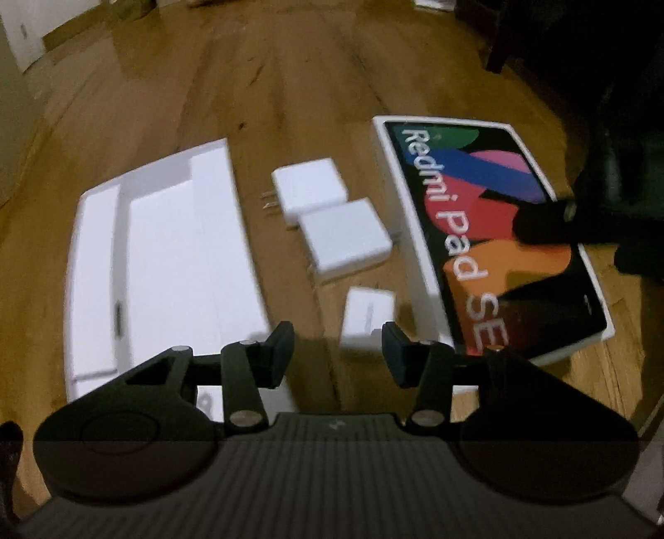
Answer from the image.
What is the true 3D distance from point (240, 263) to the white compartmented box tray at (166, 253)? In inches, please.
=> 3.4 inches
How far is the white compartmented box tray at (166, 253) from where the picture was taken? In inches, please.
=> 9.5 inches
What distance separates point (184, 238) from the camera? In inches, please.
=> 9.8 inches
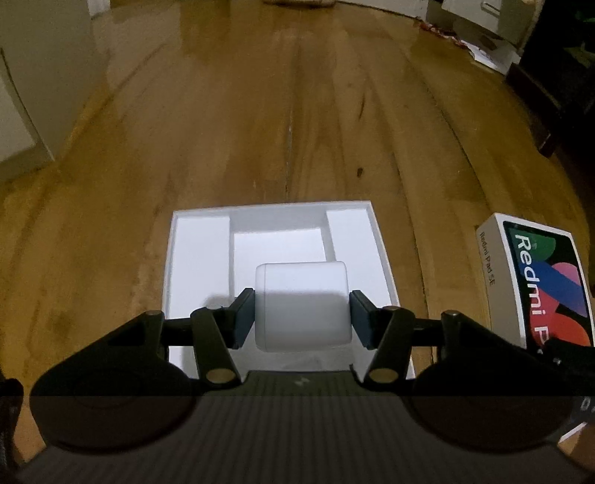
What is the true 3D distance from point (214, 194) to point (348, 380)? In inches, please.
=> 9.3 inches
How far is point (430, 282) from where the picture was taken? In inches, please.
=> 9.2 inches
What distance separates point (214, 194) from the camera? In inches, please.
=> 10.2 inches
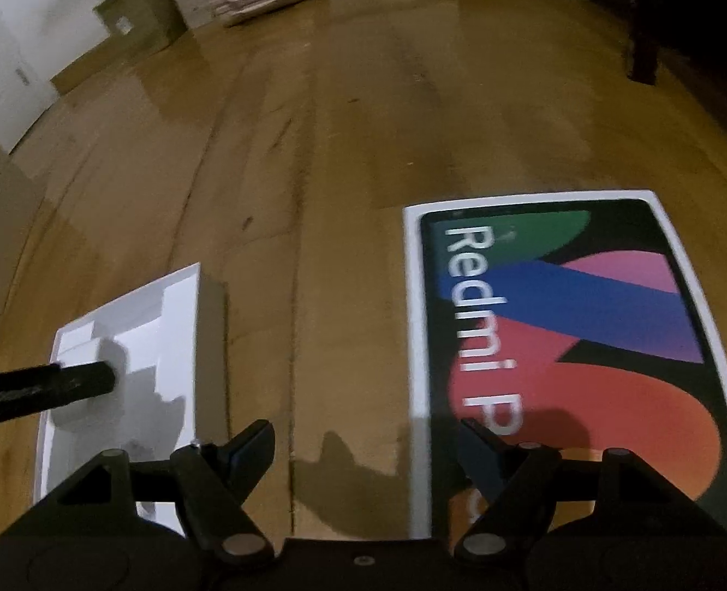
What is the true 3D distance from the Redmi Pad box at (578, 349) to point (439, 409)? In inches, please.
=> 2.9 inches
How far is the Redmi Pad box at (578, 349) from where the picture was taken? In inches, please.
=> 6.9 inches
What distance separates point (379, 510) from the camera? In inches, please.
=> 7.6 inches
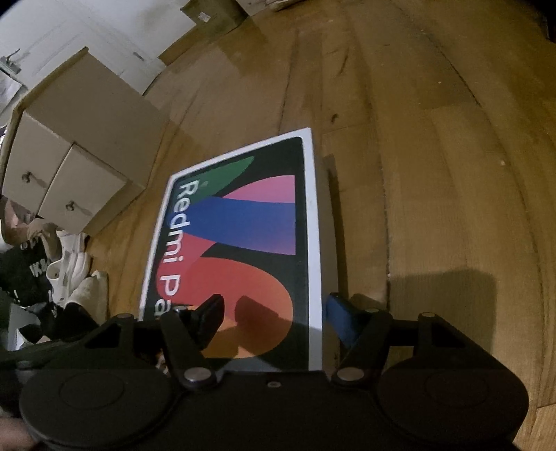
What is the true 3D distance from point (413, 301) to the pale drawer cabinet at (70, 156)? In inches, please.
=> 24.2 inches
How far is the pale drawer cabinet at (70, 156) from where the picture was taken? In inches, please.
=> 15.6 inches
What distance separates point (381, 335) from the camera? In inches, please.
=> 3.0 inches
